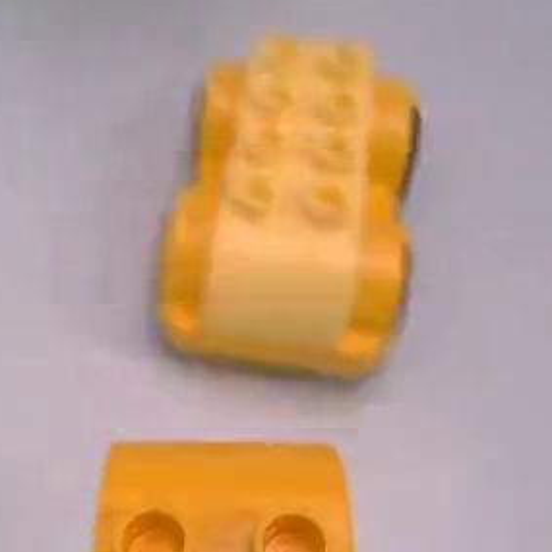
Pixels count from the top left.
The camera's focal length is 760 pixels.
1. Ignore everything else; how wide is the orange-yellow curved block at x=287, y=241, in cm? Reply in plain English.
Width-wise, the orange-yellow curved block at x=287, y=241 comes in at 5.0 cm.
